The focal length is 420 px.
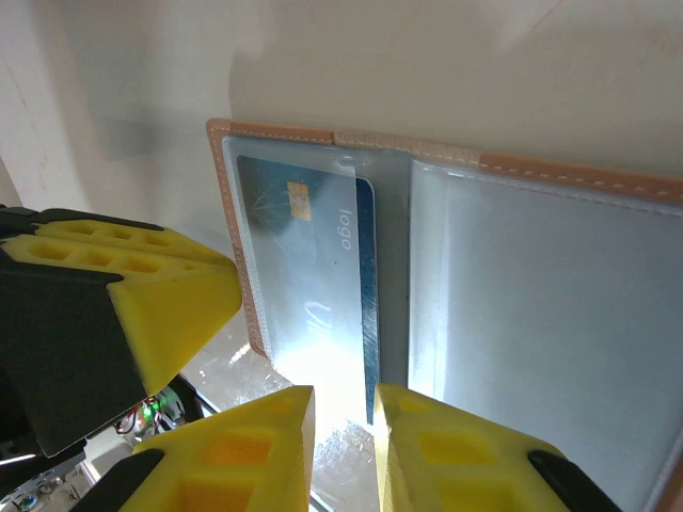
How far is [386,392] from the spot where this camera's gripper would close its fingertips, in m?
0.014

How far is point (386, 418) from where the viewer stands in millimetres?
75

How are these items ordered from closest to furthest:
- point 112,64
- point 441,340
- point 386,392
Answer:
point 386,392 < point 441,340 < point 112,64

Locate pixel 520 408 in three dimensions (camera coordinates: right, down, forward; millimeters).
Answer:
(43, 36, 98)

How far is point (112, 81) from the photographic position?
202mm

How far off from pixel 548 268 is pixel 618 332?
17 mm

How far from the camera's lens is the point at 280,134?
0.430 feet

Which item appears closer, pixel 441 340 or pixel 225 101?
pixel 441 340

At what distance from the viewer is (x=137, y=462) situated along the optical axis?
60 millimetres

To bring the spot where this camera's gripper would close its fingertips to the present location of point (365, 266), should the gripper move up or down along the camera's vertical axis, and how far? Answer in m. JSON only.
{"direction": "up", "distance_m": 0.031}

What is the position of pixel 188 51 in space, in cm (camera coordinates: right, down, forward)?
(-5.4, -7.3, 14.9)

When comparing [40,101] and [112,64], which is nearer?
[112,64]

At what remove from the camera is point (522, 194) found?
0.083 m

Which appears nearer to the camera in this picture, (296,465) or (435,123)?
(296,465)

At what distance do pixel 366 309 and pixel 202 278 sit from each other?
5.0 centimetres

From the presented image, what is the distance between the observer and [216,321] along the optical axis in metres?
0.132

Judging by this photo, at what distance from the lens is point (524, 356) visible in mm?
92

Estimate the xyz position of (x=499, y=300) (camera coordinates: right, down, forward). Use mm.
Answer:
(35, 10, 92)

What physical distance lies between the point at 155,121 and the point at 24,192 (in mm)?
417

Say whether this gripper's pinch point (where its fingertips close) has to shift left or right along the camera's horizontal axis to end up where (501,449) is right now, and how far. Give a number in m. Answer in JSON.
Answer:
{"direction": "right", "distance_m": 0.023}

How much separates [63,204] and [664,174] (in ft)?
1.420

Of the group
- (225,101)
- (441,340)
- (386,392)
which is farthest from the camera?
(225,101)

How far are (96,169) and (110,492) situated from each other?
0.266 m

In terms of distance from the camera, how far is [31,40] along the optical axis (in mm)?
259

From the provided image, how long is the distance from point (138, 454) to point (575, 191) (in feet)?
0.288

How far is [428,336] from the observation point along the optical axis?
11.0 centimetres

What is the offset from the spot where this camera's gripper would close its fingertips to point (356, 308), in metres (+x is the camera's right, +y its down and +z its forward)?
(0.004, -0.018, 0.028)
